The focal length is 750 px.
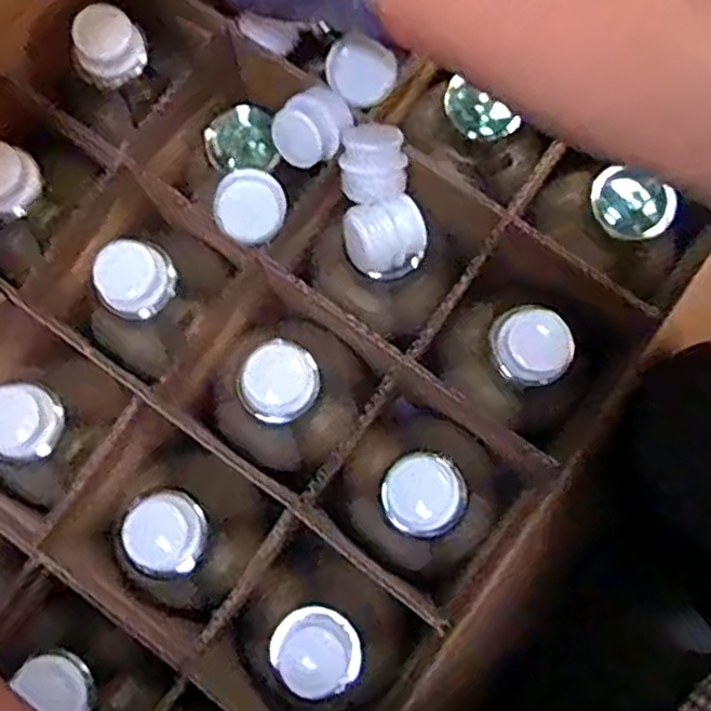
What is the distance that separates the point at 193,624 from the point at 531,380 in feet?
0.90

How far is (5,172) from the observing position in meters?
0.48

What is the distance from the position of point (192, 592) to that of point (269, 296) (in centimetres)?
21.2

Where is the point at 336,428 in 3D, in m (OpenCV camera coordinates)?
(-0.013, 0.050, 0.511)

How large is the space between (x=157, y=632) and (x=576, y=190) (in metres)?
0.39

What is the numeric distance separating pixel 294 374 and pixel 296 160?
0.457 ft

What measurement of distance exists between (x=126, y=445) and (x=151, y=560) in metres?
0.10

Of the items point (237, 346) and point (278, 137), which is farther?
point (237, 346)

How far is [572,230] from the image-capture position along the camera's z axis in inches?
20.26

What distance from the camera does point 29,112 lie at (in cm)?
51.7

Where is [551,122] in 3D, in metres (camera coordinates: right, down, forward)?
(0.101, -0.120, 0.389)

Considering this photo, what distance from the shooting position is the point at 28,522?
491 millimetres

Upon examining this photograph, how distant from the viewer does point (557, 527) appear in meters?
0.50

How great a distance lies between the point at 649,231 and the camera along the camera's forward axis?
48.0cm

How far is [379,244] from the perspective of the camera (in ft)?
1.48

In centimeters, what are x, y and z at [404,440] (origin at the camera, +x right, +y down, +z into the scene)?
(3.4, 5.9, 52.2)

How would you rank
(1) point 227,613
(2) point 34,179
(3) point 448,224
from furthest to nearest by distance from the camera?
(3) point 448,224, (2) point 34,179, (1) point 227,613

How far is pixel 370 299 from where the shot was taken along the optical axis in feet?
1.68

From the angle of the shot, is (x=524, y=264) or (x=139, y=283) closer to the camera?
(x=139, y=283)

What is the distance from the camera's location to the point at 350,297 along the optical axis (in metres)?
0.51

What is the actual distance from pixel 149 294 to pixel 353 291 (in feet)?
0.44

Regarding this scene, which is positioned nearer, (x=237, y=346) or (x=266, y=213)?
(x=266, y=213)

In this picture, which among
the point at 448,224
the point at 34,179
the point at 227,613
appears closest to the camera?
the point at 227,613
